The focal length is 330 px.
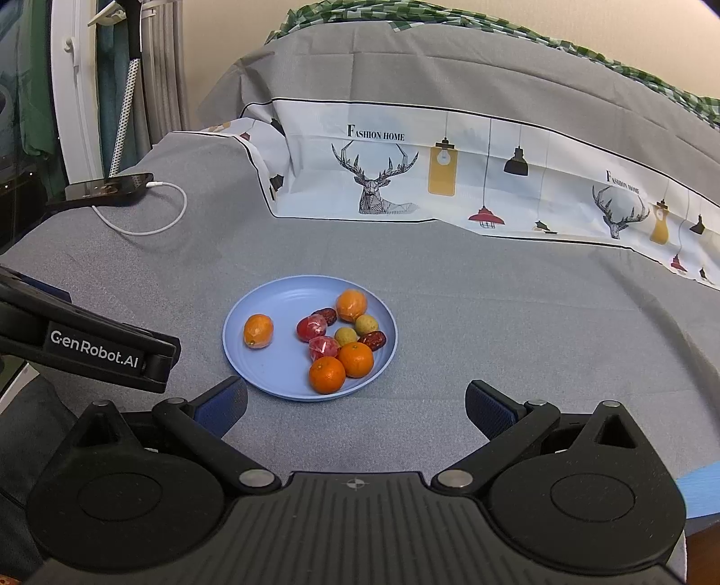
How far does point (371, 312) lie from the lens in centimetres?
41.2

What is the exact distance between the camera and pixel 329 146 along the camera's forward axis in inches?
26.31

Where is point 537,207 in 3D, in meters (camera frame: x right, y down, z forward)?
(0.403, -0.211, 0.662)

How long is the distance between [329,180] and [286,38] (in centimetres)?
38.9

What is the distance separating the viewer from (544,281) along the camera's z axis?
50.3 cm

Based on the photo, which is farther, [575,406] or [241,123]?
[241,123]

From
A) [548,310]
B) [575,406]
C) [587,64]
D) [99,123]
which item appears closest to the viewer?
[575,406]

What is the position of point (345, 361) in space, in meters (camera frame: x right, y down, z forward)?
(-0.012, 0.060, 0.336)

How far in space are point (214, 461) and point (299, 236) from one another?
1.781 ft

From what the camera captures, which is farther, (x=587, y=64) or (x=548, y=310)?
(x=587, y=64)

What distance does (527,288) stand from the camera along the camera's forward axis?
486 millimetres

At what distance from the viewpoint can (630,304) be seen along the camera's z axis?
0.457m

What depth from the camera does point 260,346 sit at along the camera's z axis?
356 mm

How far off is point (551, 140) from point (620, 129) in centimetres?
20.7

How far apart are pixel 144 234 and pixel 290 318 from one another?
0.659ft

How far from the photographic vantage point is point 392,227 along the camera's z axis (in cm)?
61.0

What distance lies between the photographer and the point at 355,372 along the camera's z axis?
13.11 inches

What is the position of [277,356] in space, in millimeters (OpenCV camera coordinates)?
(-88, 60, 358)

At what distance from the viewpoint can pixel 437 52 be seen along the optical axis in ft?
1.845

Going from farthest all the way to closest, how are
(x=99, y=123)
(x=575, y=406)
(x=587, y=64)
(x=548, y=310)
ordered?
(x=99, y=123) → (x=587, y=64) → (x=548, y=310) → (x=575, y=406)

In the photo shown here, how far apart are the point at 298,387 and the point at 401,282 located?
0.230 meters

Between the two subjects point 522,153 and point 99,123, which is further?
point 99,123

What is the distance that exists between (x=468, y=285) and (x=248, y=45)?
920mm
